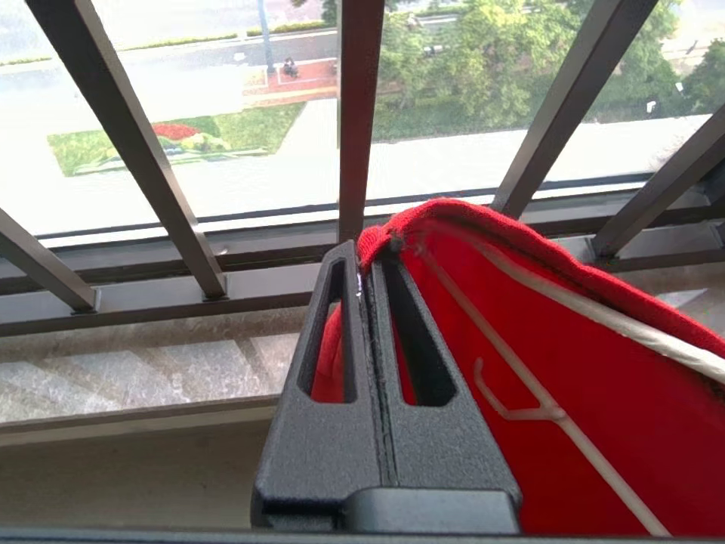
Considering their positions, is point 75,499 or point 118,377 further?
point 75,499

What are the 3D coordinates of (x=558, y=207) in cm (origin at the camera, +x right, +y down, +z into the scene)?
(22.2, -7.4, 58.1)

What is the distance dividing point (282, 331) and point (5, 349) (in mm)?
341

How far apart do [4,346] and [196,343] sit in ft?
0.783

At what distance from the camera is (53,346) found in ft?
1.823

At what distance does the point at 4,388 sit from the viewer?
1.749ft

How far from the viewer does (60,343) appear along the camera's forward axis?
557 millimetres

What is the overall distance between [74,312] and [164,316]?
9.7 centimetres

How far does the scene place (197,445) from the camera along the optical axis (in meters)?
0.754

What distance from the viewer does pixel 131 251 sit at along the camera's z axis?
0.554 m

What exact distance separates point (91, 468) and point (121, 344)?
31.1 centimetres

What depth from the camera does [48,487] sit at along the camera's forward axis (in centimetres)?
71.0

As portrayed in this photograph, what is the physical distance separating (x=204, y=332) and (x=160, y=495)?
1.103ft

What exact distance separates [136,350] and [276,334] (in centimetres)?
16.9

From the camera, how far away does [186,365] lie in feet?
1.819

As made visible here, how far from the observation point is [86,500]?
70.7cm

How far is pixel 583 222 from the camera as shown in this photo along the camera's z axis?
0.558 meters

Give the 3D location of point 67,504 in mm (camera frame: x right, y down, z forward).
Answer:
(-450, 355, 702)

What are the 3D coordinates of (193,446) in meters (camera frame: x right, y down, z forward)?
(-0.268, 0.276, 0.753)
